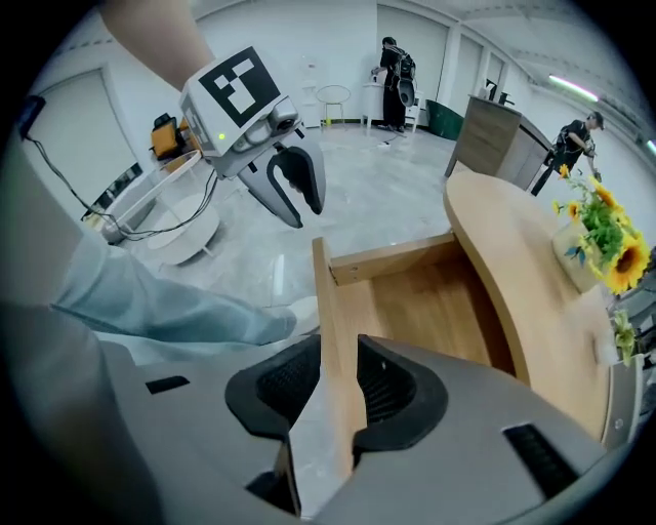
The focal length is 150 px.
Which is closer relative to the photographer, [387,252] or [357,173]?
[387,252]

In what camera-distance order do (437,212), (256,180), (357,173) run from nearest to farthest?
1. (256,180)
2. (437,212)
3. (357,173)

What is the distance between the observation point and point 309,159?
0.161 metres

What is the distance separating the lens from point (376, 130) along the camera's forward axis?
2103 millimetres

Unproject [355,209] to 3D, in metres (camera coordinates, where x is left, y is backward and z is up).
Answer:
(-0.102, -0.872, 0.298)

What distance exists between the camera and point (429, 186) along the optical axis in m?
1.055

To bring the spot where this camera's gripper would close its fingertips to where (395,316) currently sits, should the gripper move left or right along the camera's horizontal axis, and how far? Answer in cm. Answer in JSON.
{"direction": "right", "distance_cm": 9.2}

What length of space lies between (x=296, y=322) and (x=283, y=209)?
429 millimetres

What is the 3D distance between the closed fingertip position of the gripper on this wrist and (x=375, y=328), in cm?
12.7

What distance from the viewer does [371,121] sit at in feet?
7.641

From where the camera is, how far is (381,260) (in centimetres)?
21.5

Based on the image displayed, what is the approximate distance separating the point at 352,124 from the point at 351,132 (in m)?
0.803

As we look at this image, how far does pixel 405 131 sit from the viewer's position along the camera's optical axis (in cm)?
221.8

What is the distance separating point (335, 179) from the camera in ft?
3.522

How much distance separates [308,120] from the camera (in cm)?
214.9

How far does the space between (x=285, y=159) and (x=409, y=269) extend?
0.797 feet

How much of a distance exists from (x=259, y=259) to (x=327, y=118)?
10.160 ft

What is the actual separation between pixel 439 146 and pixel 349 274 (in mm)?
2885

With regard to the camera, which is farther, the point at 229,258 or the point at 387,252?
the point at 229,258

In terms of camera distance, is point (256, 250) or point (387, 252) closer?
point (387, 252)

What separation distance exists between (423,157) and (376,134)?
3.139 ft

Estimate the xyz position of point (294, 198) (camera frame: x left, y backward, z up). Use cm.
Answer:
(27.9, -94.8, 40.7)

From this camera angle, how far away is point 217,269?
2.157 ft

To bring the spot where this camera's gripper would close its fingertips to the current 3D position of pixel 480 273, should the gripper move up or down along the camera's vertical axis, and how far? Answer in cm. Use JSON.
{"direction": "up", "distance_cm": 4.0}

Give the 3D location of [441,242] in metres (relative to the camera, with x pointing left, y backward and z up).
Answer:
(-0.147, -0.197, 0.026)

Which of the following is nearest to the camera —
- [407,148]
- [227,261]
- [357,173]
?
[227,261]

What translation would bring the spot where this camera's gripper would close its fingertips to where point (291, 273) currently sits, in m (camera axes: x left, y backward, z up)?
(0.188, -0.535, 0.001)
